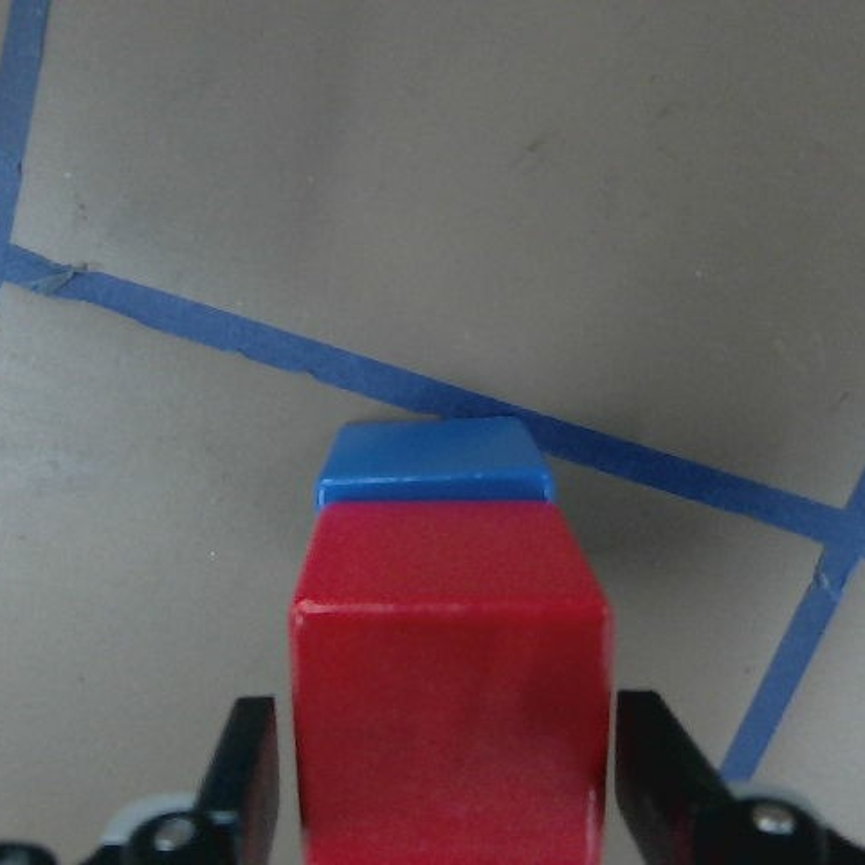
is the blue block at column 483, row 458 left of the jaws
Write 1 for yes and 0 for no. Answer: 0
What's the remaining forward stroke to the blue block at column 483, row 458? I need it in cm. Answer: 2.7 centimetres.
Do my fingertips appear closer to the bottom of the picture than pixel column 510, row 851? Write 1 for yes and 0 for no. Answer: 0.
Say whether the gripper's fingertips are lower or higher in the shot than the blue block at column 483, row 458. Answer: Lower.
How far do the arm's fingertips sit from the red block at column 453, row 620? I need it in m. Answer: 0.042 metres.
